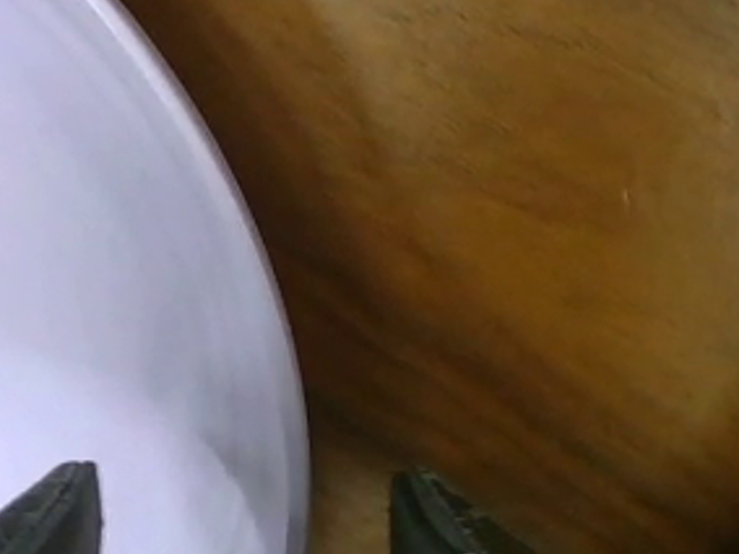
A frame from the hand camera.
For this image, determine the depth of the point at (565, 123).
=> 14.1 cm
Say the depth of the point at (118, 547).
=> 17.6 cm
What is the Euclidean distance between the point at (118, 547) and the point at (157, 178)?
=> 7.0 cm
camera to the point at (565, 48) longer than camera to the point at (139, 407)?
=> Nope
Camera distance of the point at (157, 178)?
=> 14.7 cm
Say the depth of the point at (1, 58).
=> 14.7 cm
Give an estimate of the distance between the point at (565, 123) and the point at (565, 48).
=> 1.0 cm
